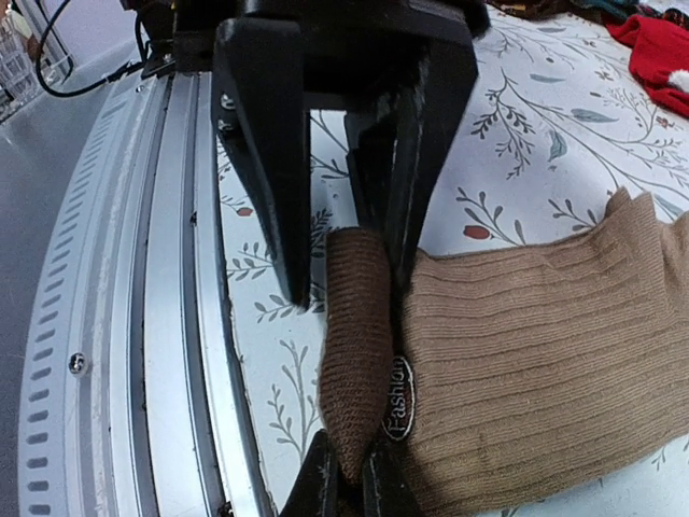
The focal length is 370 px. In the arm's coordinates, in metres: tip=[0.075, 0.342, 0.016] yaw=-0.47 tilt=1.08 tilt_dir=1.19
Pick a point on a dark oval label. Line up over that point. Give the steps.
Dark oval label: pixel (398, 420)
Spot straight below the gripper: (351, 444)
Gap right in the image ≈ 0.013 m
Gap up in the image ≈ 0.007 m
Image right, in the arm's axes = (cos(yaw), sin(yaw)) = (cos(-0.47), sin(-0.47)) = (0.892, -0.453)
Image up, in the arm's axes = (-sin(yaw), cos(yaw)) = (0.453, 0.892)
Move = gap right × image right + gap up × image up = 0.013 × (0.892, -0.453) + 0.007 × (0.453, 0.892) = (0.015, 0.000) m
New position = tip + move = (0.075, 0.342) + (0.015, 0.000) = (0.090, 0.342) m
Length of the move = √(0.015² + 0.000²) = 0.015 m
Lined up already (within 0.02 m)? 0.015 < 0.02, so yes
